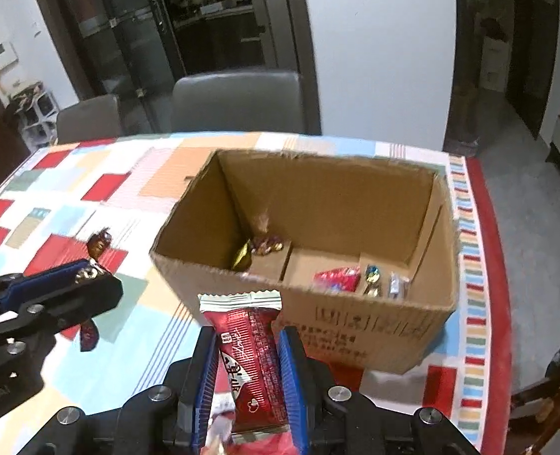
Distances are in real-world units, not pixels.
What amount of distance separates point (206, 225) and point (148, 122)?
1.831m

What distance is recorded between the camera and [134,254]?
17.41 inches

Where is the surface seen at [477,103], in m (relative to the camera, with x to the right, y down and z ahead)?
(1.852, -1.174, 2.256)

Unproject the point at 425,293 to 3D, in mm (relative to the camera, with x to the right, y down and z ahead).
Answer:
(136, 58, 258)

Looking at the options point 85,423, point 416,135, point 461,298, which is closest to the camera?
point 85,423

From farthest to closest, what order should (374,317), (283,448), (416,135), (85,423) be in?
(416,135) > (283,448) > (374,317) > (85,423)

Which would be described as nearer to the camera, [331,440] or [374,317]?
[331,440]

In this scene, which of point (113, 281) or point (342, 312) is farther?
point (342, 312)

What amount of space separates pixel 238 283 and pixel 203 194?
0.423 feet

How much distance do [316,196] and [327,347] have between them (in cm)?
15.5

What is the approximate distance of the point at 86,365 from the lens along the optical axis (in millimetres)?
313

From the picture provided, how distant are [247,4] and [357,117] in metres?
2.472

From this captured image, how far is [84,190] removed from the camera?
0.610 m

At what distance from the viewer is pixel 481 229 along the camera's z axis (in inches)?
15.43

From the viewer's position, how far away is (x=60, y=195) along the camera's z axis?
24.39 inches

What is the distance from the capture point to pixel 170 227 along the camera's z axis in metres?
0.255

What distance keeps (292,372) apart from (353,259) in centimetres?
30.2

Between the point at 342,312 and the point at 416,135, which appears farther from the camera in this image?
the point at 416,135

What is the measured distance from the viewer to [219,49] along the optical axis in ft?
10.094

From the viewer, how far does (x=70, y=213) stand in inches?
21.79

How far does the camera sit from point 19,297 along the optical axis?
0.110 meters

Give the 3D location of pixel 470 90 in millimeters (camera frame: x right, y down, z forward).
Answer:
(1185, -852, 1489)

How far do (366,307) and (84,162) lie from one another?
0.838 m
